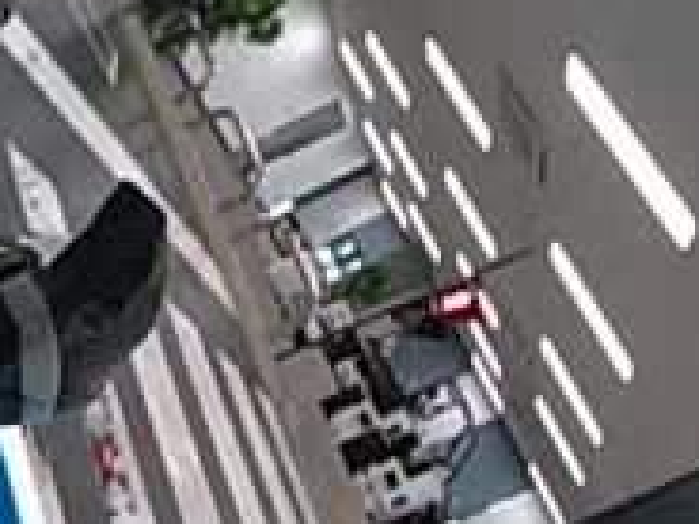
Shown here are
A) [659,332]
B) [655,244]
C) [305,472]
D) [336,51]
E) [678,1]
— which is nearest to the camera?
[678,1]

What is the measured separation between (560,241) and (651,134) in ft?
7.087

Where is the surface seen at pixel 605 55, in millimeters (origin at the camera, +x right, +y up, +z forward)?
(1302, 1061, 4582)

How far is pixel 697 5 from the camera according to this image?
3.633 meters

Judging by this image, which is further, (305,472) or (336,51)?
(336,51)

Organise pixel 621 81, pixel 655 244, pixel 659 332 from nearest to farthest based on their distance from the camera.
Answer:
pixel 621 81, pixel 655 244, pixel 659 332

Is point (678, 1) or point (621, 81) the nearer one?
point (678, 1)

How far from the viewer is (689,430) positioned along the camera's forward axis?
5794 millimetres

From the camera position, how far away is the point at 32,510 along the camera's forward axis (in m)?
0.523

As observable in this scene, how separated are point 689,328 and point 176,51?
5.200 metres

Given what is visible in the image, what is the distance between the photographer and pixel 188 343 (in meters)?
4.854

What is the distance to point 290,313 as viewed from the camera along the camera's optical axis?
321.45 inches

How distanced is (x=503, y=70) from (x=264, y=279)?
10.347ft

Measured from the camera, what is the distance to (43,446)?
2.339 m

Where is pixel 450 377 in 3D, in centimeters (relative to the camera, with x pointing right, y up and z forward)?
(109.9, -131.5, 943.0)

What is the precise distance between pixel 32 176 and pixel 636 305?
403.4cm

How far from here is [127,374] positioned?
3443mm

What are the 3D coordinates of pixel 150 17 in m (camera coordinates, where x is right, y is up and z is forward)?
(-1.915, 2.332, 7.877)

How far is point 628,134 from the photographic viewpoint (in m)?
4.723

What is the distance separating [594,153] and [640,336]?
139.1 centimetres

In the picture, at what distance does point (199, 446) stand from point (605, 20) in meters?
2.947

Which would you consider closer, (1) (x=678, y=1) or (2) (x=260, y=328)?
(1) (x=678, y=1)

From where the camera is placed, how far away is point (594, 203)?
18.468ft
